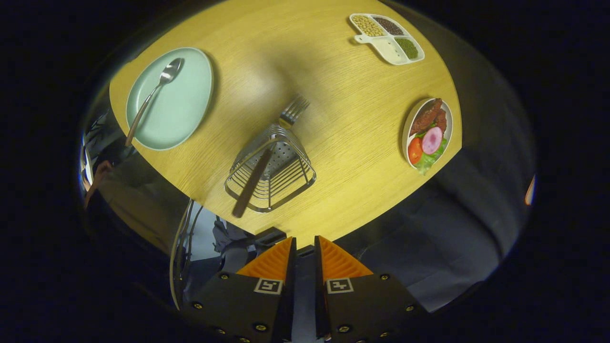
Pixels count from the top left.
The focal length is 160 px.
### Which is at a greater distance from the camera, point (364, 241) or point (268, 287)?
Point (364, 241)

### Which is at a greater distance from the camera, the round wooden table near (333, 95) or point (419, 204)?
Point (419, 204)

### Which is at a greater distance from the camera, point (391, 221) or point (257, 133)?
Point (391, 221)

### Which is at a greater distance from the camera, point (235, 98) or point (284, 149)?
Point (284, 149)

